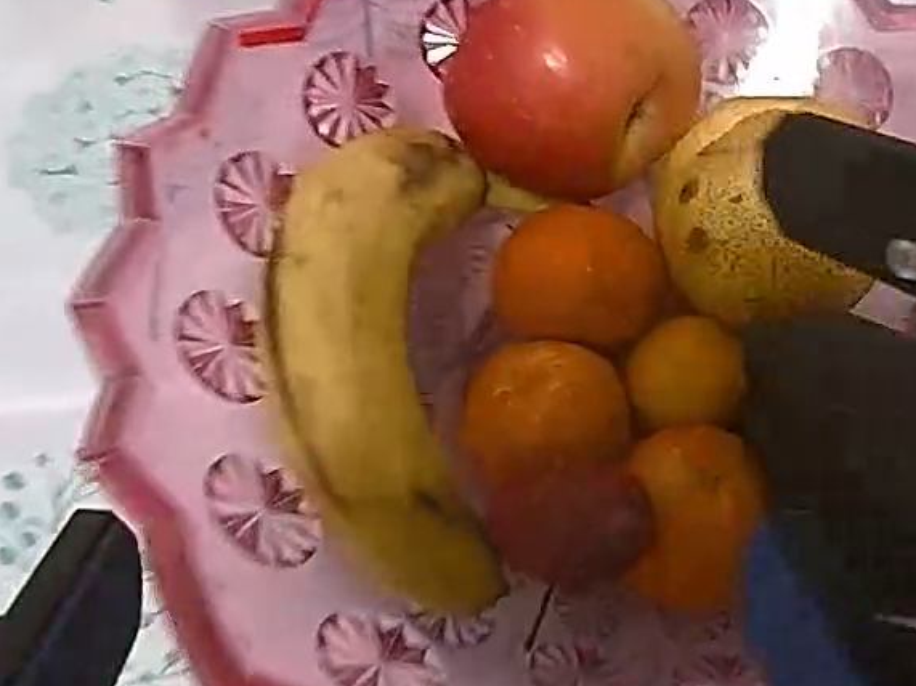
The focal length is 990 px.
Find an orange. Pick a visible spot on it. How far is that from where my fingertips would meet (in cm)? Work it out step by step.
Where the fingertips would meet: at (425, 530), depth ≈ 13.1 cm
Orange: at (579, 276), depth ≈ 25.0 cm
Ahead = object depth - fingertip depth = 25.0 - 13.1 = 11.9 cm
Right of the fingertips ≈ 3.9 cm
Down from the fingertips ≈ -3.4 cm
Total distance = √(ahead² + right² + down²) = √(11.9² + 3.9² + (-3.4)²) = 13.0 cm
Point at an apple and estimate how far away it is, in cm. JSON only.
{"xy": [571, 80], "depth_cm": 24.7}
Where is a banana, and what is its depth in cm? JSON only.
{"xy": [366, 457], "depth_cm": 20.2}
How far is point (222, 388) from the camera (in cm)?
22.4
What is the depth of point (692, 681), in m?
0.21
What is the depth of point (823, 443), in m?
0.20
